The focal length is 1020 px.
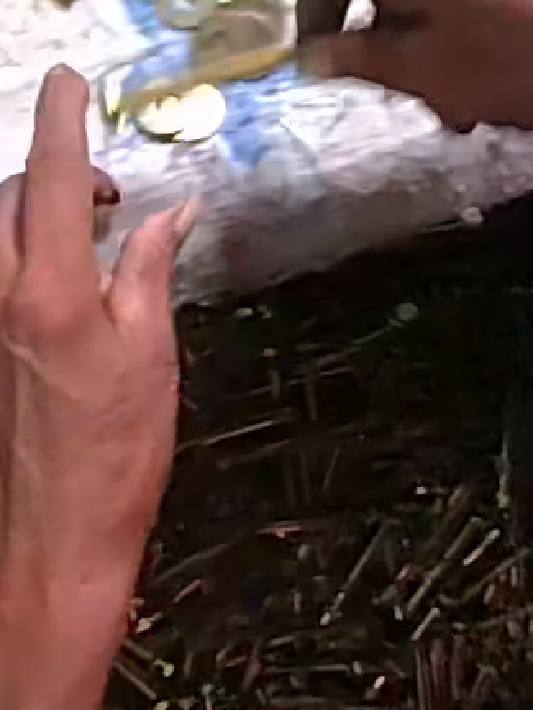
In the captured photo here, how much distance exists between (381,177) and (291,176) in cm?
3.5

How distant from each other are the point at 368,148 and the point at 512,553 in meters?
0.457

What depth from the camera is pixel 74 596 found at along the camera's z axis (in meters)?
0.302

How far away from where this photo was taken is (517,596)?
0.794 m

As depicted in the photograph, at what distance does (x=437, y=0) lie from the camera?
0.286m

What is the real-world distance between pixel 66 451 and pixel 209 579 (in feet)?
1.612

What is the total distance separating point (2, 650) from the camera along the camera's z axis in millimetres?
306

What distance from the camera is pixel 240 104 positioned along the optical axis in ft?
1.309

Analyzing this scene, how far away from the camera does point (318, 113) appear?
0.396 m

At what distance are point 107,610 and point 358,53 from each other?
193mm

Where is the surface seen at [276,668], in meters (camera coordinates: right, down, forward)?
(0.008, 0.242, 0.804)

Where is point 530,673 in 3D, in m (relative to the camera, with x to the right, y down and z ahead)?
(0.208, 0.250, 0.818)

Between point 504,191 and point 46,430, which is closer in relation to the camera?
point 46,430

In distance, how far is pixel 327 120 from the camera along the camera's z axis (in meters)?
0.396

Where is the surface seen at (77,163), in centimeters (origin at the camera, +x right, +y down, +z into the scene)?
(-5.8, -6.0, 31.2)

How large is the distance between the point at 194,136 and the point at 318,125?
0.049 metres

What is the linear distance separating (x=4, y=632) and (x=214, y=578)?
0.473m

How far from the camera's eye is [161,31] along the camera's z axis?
1.309 feet

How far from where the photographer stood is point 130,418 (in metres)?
0.308
